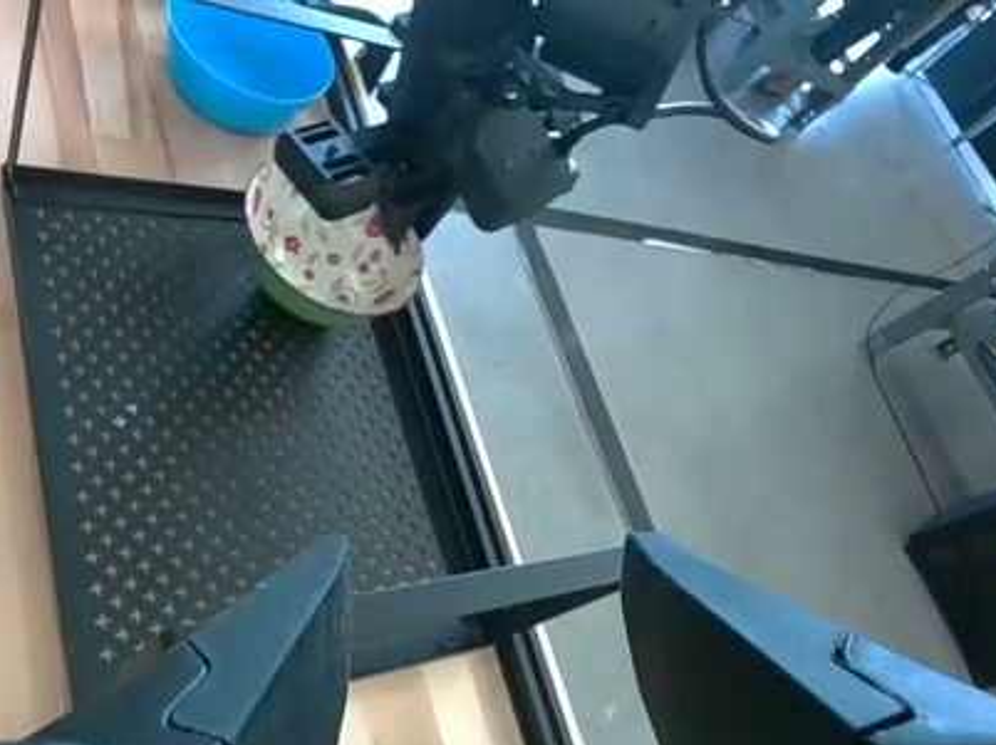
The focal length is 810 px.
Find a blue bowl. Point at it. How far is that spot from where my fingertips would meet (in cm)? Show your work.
Where the fingertips would meet: at (508, 579), depth ≈ 10.9 cm
Blue bowl: at (249, 63), depth ≈ 59.8 cm
Ahead = object depth − fingertip depth = 59.8 − 10.9 = 48.9 cm
Right of the fingertips ≈ -14.5 cm
Down from the fingertips ≈ -30.1 cm
Straight-line distance = √(ahead² + right² + down²) = √(48.9² + (-14.5)² + (-30.1)²) = 59.2 cm
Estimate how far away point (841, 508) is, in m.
2.309
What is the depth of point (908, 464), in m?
2.629
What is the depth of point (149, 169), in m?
0.516
